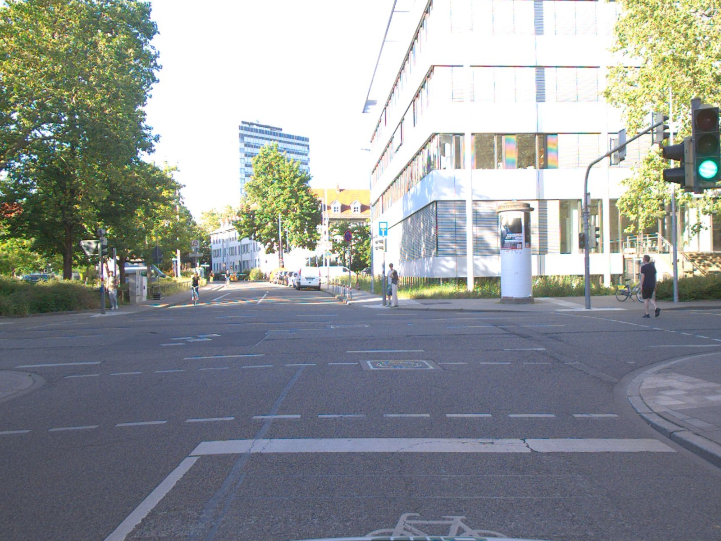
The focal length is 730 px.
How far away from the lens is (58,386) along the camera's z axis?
1113cm

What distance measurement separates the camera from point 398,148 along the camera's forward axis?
6060 centimetres

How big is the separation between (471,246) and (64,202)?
20773mm

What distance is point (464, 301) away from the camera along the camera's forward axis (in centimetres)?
3272

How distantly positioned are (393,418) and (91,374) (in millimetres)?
6621

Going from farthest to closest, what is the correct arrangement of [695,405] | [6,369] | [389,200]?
[389,200] → [6,369] → [695,405]

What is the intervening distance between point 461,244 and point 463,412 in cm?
3481

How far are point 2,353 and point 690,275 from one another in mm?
26895

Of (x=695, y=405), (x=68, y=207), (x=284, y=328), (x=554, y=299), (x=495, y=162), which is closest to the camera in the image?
(x=695, y=405)

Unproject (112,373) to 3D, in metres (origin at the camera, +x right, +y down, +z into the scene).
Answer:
(-4.06, 1.61, 12.15)

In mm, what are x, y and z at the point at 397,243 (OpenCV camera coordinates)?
(3191, -2222, 62399)

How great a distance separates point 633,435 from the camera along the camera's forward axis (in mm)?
6915

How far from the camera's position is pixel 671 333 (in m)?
16.0

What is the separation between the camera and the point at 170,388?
1021 centimetres

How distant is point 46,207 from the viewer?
144 ft

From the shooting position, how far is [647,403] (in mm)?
8373

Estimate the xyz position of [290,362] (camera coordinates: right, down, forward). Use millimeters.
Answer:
(-1174, 1470, 12313)

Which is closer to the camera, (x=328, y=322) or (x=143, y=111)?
(x=328, y=322)

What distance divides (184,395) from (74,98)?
75.5 feet

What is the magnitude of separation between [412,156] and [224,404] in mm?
43332

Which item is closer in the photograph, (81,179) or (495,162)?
(81,179)

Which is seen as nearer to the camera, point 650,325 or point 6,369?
point 6,369

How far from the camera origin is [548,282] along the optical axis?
34.9m
